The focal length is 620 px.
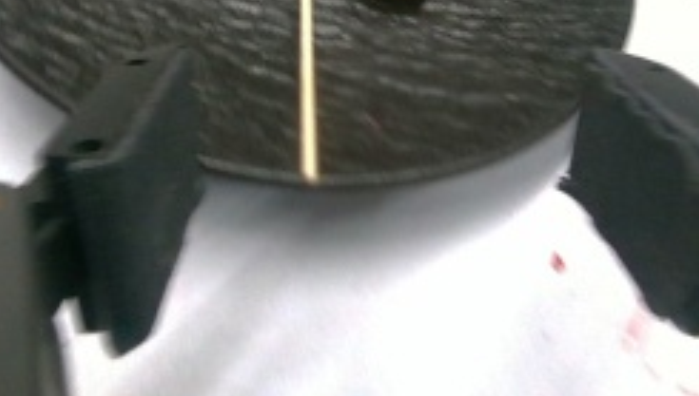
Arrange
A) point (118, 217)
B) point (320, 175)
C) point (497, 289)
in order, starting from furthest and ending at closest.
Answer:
point (497, 289) > point (320, 175) > point (118, 217)

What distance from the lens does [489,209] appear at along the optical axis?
0.170 metres

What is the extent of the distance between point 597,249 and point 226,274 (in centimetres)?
9.9

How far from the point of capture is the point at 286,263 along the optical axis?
0.153 m

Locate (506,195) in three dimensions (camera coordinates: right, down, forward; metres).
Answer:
(0.044, -0.001, 0.173)

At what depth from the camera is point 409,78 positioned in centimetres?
16.8

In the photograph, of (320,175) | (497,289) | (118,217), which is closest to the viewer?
(118,217)

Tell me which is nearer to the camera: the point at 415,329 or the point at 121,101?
the point at 121,101

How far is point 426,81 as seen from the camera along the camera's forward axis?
16.8 cm

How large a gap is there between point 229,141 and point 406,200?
0.169 feet

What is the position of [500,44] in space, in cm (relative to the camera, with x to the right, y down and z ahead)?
(4.4, -4.5, 17.9)

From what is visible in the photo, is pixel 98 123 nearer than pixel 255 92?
Yes

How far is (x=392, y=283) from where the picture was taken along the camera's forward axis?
0.155m

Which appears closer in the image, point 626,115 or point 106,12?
point 626,115

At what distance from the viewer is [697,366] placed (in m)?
0.160

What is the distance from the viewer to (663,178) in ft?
0.281

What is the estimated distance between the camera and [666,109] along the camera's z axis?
0.087 metres

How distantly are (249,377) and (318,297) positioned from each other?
24 millimetres

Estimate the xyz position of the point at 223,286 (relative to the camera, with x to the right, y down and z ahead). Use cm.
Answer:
(-2.9, 2.0, 14.7)

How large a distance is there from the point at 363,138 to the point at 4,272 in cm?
9.7

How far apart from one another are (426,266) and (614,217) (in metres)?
0.066

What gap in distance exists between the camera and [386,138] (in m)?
0.151

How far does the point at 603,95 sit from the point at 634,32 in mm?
136
